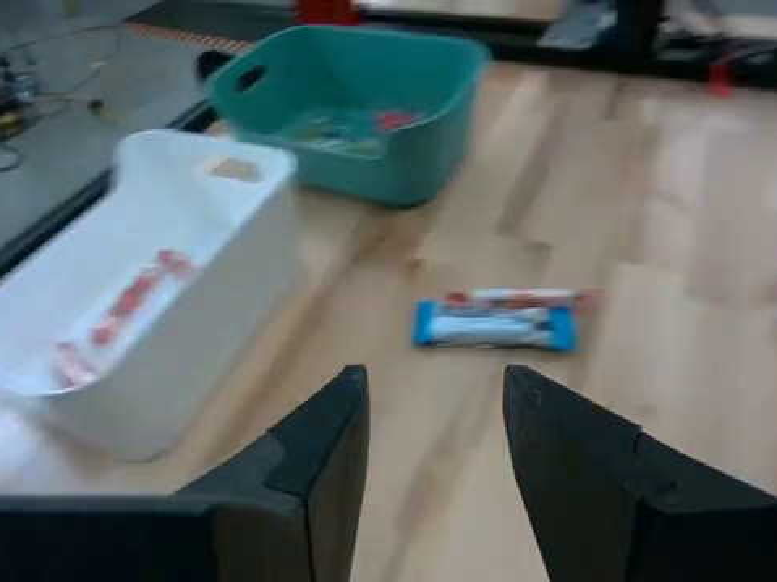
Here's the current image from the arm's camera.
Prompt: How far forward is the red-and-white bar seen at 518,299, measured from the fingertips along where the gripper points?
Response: about 20.7 cm

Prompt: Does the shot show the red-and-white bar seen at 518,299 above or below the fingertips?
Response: above

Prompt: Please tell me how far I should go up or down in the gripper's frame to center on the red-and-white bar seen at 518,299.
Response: down by 5.7 cm

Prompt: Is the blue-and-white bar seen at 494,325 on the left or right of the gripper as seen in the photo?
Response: right

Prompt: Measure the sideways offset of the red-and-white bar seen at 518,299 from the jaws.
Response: right by 6.9 cm

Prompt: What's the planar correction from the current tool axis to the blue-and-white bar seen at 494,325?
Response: right by 5.1 cm / down by 6.7 cm

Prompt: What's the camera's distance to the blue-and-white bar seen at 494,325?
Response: about 31.0 cm

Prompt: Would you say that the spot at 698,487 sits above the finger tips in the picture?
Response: no

